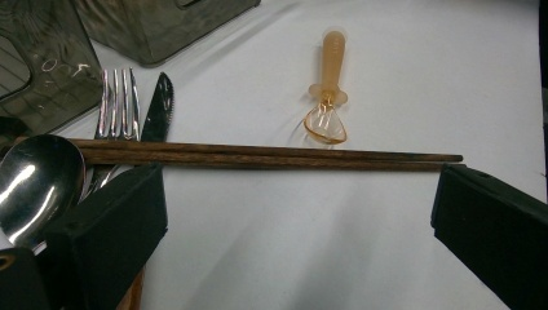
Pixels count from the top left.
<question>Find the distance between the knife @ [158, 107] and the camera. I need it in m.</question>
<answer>0.178 m</answer>
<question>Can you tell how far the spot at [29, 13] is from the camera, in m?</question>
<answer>0.124 m</answer>
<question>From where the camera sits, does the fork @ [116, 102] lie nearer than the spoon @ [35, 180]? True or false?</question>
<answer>false</answer>
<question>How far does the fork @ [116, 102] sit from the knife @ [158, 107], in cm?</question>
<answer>2.6 cm</answer>
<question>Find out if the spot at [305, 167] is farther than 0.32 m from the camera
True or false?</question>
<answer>false</answer>
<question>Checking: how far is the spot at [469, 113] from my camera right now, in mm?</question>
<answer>211 mm</answer>
